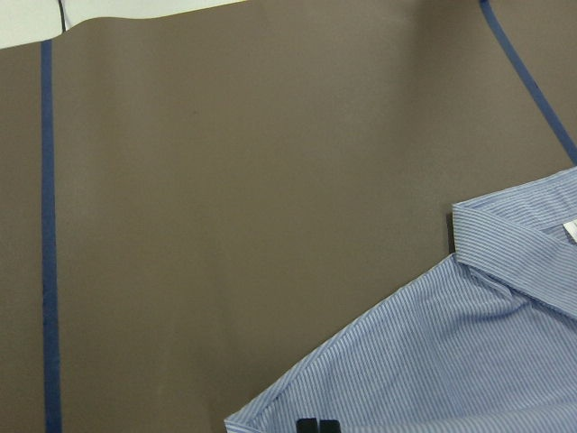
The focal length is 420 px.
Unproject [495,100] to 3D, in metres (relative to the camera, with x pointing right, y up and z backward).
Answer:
(0.169, 0.097, -0.344)

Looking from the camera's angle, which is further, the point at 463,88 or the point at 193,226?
the point at 463,88

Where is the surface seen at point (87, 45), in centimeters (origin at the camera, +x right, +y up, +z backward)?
(-18.0, 15.4, -37.3)

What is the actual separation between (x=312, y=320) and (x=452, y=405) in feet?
0.32

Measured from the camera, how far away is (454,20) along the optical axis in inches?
15.02

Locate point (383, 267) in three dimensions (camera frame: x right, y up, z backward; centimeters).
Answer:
(6.5, -3.3, -28.7)

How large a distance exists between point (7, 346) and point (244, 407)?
159 millimetres

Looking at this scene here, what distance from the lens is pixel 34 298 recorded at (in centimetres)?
28.2

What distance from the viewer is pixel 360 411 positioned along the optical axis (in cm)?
24.9

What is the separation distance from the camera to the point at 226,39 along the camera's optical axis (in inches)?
14.84

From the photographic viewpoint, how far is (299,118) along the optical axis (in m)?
0.34

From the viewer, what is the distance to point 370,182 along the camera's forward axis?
314 millimetres

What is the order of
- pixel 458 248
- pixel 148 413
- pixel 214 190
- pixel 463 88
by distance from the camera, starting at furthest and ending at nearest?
1. pixel 463 88
2. pixel 214 190
3. pixel 458 248
4. pixel 148 413

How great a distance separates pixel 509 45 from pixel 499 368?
276 mm

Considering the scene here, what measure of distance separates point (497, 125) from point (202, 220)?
9.54 inches

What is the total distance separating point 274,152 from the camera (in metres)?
0.33

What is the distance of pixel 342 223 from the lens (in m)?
0.30

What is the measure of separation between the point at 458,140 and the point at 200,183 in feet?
0.67

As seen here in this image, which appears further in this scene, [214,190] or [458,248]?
[214,190]

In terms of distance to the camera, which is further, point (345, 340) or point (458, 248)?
point (458, 248)

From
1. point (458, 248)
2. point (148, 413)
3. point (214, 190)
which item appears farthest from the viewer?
point (214, 190)

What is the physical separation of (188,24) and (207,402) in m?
0.32

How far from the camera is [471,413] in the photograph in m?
0.25
